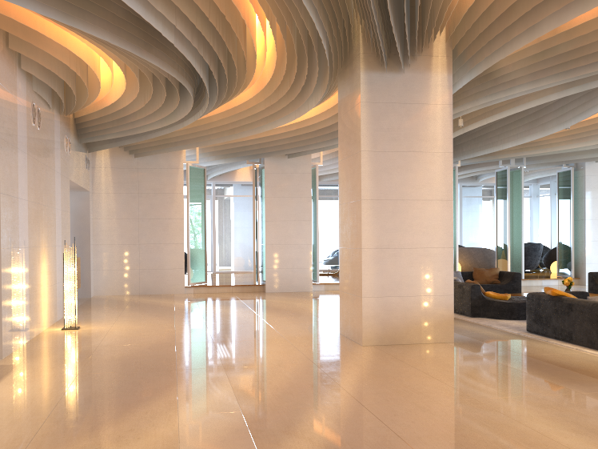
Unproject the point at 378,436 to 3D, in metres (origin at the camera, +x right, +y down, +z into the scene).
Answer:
(0.55, 1.47, 4.87)

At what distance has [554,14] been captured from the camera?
728 centimetres

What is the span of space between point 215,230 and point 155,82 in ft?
44.1

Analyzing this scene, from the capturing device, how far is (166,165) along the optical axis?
18.4 metres

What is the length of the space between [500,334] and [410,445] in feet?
19.1

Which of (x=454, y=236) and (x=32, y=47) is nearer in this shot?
(x=32, y=47)

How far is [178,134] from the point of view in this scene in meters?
16.2

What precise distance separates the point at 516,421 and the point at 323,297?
11.7 m

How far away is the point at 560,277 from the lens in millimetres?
20864

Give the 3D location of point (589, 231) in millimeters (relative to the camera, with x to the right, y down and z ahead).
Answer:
(8302, 207, 20169)

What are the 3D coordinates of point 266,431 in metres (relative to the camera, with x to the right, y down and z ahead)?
(-0.23, 1.48, 5.03)

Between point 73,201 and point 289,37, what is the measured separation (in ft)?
28.0

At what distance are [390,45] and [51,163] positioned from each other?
20.2ft

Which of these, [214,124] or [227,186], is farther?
[227,186]

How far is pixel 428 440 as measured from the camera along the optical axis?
476 cm

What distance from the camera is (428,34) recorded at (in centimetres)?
926

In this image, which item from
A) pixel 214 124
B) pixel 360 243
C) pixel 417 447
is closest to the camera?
pixel 417 447

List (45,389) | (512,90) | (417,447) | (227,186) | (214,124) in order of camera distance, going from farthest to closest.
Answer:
1. (227,186)
2. (214,124)
3. (512,90)
4. (45,389)
5. (417,447)

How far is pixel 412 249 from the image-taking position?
920cm

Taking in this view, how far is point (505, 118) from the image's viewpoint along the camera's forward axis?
608 inches

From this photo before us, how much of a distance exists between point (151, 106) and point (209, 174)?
11614 millimetres

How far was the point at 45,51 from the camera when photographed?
32.1ft

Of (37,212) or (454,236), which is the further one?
(454,236)
